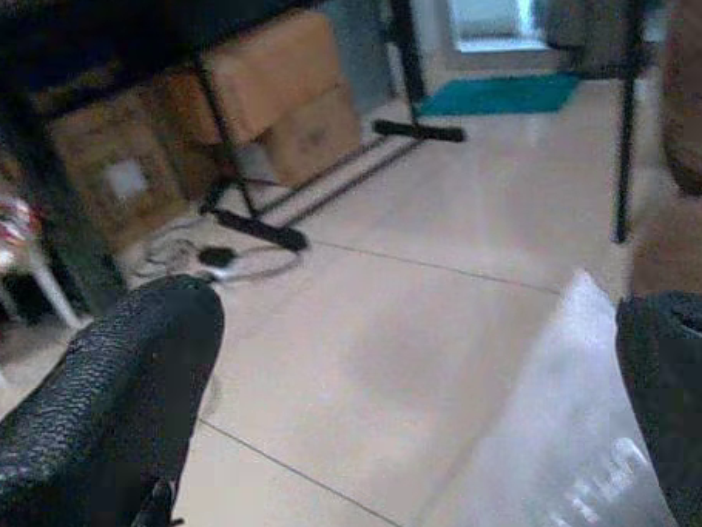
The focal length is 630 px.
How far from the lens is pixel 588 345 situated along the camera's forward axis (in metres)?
0.561

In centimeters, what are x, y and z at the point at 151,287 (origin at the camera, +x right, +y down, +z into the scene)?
(-2.7, 0.3, 8.7)

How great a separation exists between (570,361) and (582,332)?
0.111 feet

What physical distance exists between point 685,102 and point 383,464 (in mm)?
639

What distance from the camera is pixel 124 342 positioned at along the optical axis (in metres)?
0.073

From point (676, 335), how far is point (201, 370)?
0.214 ft

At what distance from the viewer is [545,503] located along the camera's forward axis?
53.9 centimetres

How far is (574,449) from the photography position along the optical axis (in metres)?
0.519

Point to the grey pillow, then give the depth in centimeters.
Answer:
(563,496), 52.2 centimeters

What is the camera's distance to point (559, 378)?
1.848ft

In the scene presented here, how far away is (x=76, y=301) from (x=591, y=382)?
1.302m

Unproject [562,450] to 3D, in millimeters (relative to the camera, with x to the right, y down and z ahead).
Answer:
(180, 159, 528)

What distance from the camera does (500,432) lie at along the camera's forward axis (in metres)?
0.632

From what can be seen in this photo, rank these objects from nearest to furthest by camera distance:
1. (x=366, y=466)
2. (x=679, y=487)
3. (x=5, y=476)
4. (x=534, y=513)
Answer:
1. (x=5, y=476)
2. (x=679, y=487)
3. (x=534, y=513)
4. (x=366, y=466)

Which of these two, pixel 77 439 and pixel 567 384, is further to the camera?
pixel 567 384

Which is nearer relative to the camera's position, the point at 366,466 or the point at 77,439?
the point at 77,439

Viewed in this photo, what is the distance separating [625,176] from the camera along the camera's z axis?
120.9 centimetres

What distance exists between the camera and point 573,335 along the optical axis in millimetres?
584
